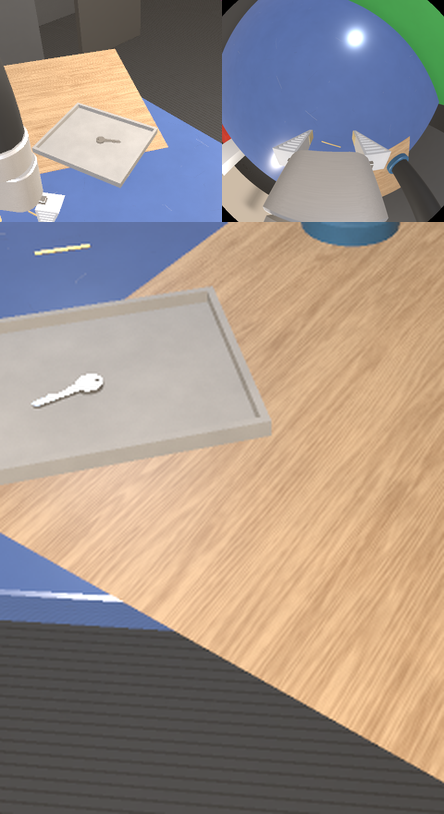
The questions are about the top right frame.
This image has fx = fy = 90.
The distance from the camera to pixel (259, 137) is twenty-two centimetres.
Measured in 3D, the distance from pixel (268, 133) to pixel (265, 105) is eight centimetres.
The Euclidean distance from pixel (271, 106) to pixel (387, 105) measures twenty-nine centimetres.
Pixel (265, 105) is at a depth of nineteen centimetres.
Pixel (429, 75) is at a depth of sixteen centimetres.
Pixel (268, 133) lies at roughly twenty-one centimetres from the camera.
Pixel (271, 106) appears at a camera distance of nineteen centimetres.
